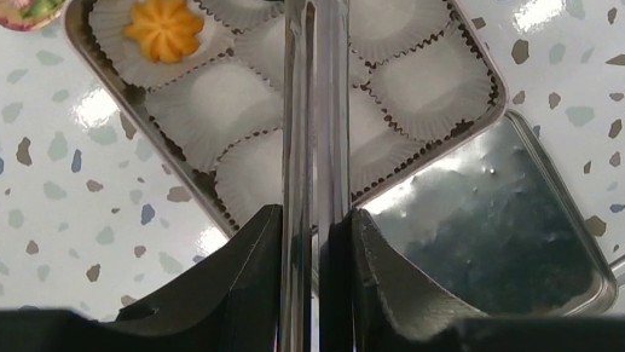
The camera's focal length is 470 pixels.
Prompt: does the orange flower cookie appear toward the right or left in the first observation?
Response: left

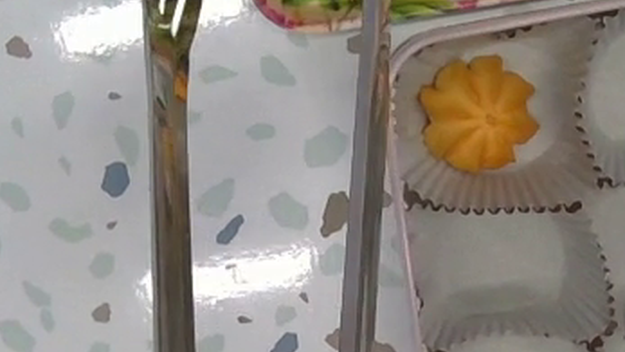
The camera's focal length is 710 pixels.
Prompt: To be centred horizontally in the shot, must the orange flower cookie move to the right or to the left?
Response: left

